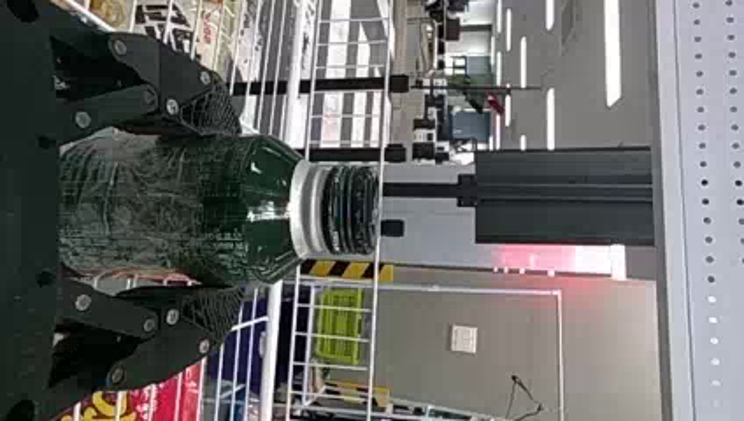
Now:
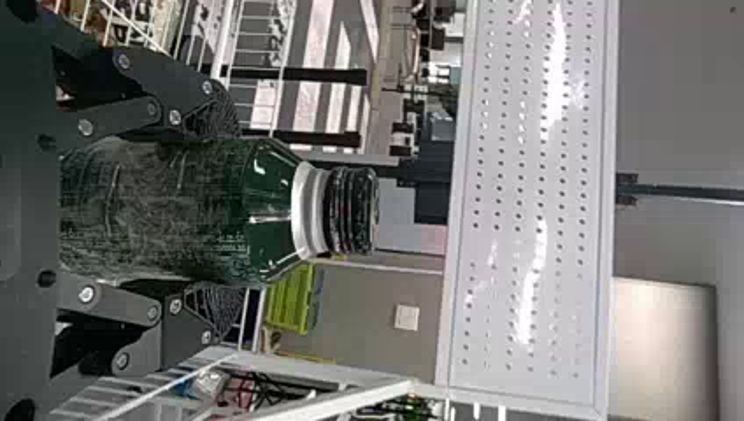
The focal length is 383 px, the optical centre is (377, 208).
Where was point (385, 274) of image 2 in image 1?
[436, 293]
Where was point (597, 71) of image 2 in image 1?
out of view
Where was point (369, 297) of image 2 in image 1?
[420, 318]
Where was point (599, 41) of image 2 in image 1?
out of view
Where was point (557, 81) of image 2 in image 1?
out of view
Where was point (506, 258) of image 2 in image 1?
out of view
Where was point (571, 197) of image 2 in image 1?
out of view
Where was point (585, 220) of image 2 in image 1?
out of view
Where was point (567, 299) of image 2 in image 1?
out of view
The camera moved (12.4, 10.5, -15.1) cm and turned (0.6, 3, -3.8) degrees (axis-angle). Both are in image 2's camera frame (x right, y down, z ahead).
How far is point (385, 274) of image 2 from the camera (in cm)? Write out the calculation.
Same point in image 1: (436, 293)
Lens distortion: small
Without the rotation = (436, 293) rotated by (-0.6, -3, 3.8) degrees = (410, 300)
Parallax in y = 300 - 274 = 26 px
Pixels from centre = 300 - 208 = 92 px
Depth = (focal length × move down - pixels from centre × move ahead) / parallax = (383 × 10.5 - 92 × (-15.1)) / 26 = (4021.5 - (-1389.2)) / 26 = 5410.7 / 26 = 208.1 cm
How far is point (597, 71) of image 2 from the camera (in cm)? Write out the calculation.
Same point in image 1: out of view, so can't triangulate
Depth ≈ 47.6 cm
